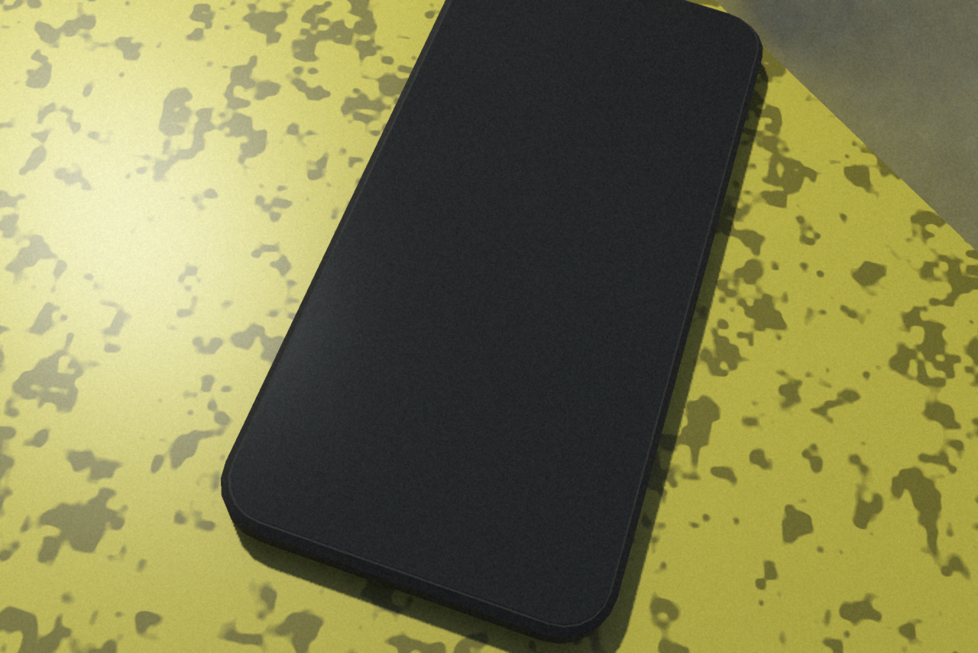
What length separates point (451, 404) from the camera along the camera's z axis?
0.664ft

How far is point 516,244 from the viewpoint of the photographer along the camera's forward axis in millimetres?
220

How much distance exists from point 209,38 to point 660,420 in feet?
0.45

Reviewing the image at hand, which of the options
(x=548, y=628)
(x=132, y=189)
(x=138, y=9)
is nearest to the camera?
(x=548, y=628)

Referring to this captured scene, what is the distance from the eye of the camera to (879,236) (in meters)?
0.24

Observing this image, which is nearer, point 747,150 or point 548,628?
point 548,628

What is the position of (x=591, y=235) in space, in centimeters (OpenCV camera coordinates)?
(2.1, -1.9, 22.3)

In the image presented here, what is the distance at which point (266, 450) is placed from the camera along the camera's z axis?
0.640 feet

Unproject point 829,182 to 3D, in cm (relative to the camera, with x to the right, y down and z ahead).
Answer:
(7.8, -3.3, 24.5)

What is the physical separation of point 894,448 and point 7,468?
17.2 centimetres

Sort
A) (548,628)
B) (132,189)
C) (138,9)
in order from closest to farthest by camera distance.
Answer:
1. (548,628)
2. (132,189)
3. (138,9)

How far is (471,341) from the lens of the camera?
0.21 m

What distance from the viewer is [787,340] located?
22.5 centimetres

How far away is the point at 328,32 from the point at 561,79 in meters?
0.06

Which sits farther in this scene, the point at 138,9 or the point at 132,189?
the point at 138,9

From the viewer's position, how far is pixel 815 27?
0.804 feet

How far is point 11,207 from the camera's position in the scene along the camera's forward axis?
224 millimetres

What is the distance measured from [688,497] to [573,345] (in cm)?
3.7

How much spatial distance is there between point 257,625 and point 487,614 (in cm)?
4.1

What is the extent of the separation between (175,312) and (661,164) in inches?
4.24

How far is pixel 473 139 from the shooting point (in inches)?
9.12

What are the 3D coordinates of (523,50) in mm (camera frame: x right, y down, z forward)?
(8, -63, 244)

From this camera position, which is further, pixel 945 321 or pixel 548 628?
pixel 945 321
